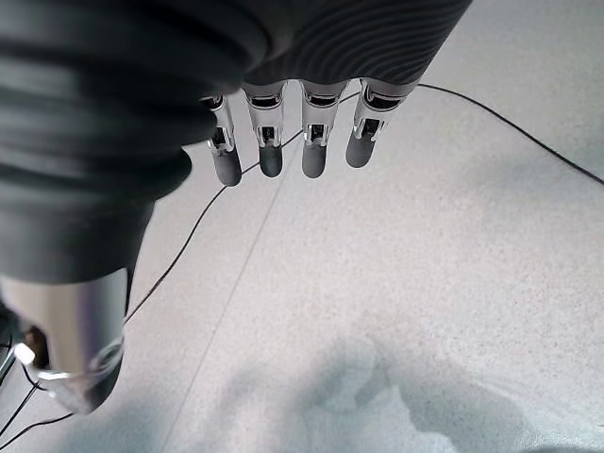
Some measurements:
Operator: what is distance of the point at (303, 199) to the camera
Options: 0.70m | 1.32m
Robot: 0.70m
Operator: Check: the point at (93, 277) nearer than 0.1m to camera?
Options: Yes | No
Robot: Yes
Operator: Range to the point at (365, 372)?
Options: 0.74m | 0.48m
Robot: 0.48m
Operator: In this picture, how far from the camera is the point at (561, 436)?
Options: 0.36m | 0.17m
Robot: 0.36m
